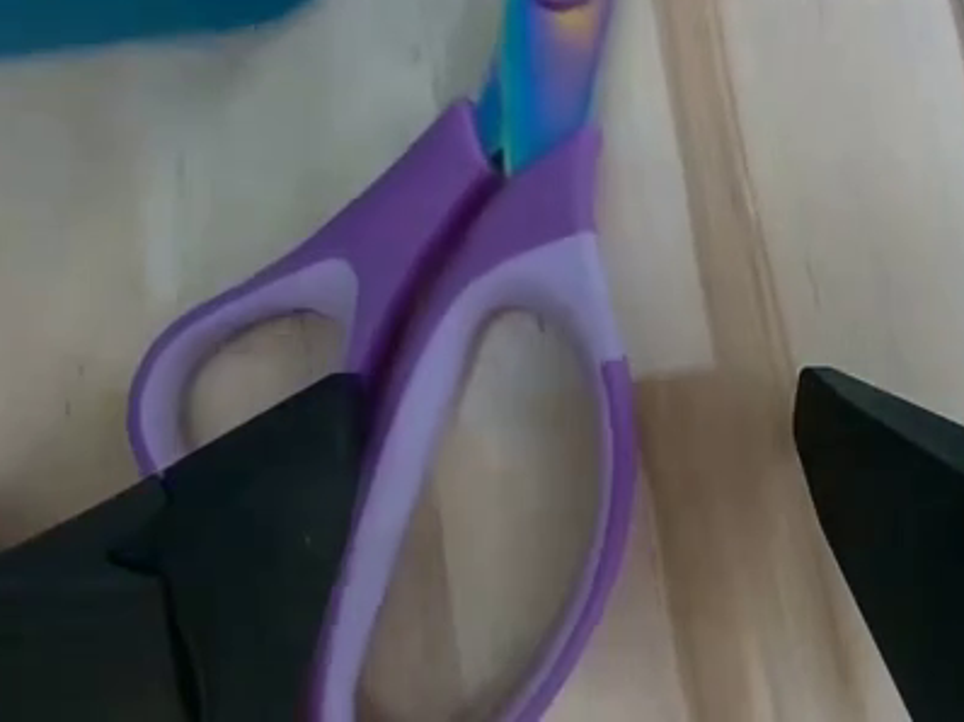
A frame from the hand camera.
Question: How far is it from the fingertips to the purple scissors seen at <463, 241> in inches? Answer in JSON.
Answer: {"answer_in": 1.2}

